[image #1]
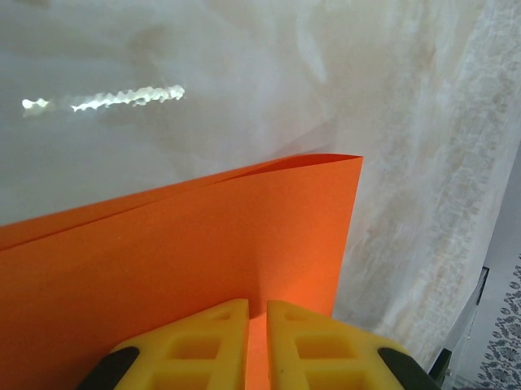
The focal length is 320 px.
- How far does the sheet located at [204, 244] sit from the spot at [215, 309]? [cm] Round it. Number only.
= 2
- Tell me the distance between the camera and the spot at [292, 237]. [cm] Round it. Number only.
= 10
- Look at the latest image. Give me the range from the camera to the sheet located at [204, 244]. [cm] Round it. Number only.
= 7
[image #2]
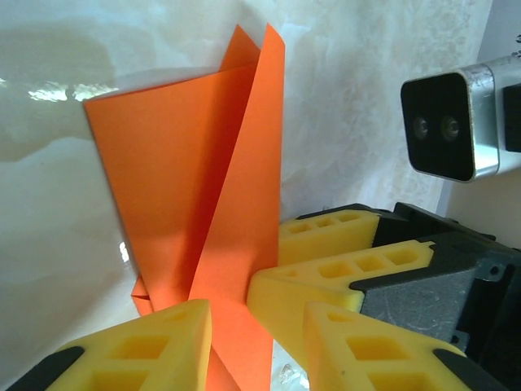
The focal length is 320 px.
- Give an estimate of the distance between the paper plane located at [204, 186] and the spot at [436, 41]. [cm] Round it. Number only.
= 29
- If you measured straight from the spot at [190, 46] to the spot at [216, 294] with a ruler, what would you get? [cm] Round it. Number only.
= 8
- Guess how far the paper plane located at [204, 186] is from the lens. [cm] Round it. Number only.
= 11
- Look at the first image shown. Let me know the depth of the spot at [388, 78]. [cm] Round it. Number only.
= 12
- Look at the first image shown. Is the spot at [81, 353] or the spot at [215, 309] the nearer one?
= spot at [81, 353]
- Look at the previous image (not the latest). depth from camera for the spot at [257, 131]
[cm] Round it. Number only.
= 8
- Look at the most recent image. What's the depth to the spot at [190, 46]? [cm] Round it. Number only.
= 9
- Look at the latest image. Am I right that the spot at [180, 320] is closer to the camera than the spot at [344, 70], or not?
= Yep.
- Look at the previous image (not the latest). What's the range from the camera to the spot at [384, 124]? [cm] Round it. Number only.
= 13
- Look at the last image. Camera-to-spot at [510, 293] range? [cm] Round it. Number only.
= 10
